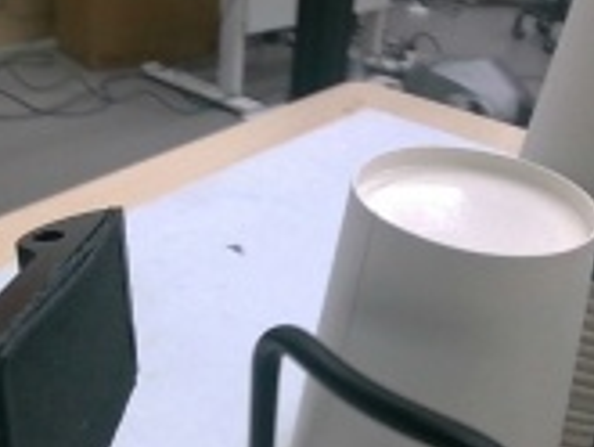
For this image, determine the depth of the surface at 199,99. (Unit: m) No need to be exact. 2.46 meters
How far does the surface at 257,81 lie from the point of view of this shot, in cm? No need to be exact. 256 centimeters
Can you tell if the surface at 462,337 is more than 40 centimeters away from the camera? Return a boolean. false
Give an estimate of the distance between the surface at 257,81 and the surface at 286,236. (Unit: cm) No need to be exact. 216 centimeters
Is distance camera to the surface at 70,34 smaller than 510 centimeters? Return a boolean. true
